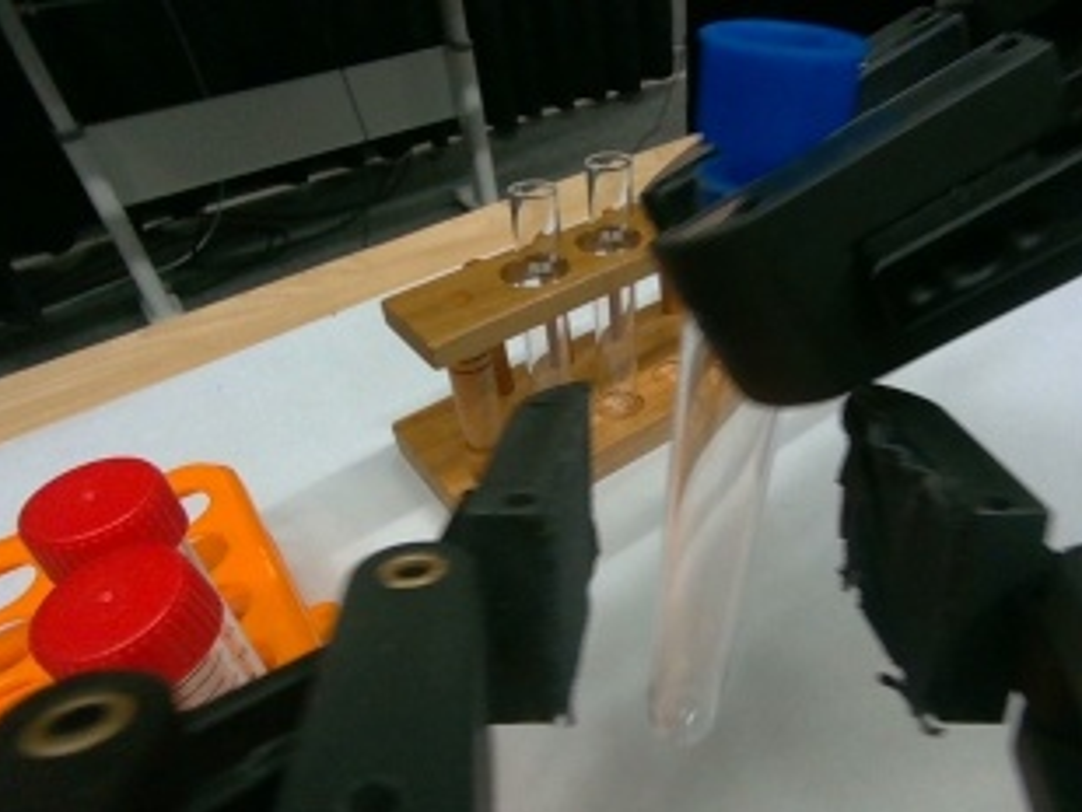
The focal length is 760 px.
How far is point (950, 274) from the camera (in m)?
0.070
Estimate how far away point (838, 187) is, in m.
0.069
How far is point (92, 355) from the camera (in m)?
0.408
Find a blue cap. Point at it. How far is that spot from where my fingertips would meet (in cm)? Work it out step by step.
Where the fingertips would meet: at (716, 472), depth ≈ 11.4 cm
Blue cap: at (782, 68), depth ≈ 7.0 cm
Forward = object depth - fingertip depth = 7.0 - 11.4 = -4.4 cm
Right of the fingertips ≈ 0.2 cm
Down from the fingertips ≈ -4.0 cm
Straight-line distance = √(forward² + right² + down²) = √((-4.4)² + 0.2² + (-4.0)²) = 5.9 cm
